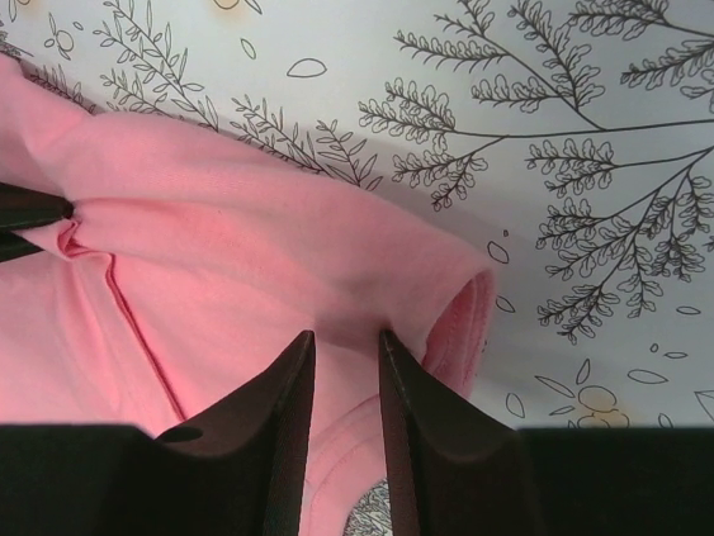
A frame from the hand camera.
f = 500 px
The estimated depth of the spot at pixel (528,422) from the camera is 14.9 cm.
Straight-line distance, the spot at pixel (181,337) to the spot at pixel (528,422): 12.5 cm.
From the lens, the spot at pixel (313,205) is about 13.6 cm away.
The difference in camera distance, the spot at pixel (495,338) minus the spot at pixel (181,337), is -4.5 cm.
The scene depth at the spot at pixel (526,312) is 13.4 cm.
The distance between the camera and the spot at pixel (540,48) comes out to 10.8 cm.
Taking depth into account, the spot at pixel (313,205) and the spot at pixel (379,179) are 1.9 cm apart.
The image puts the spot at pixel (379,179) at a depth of 13.5 cm.
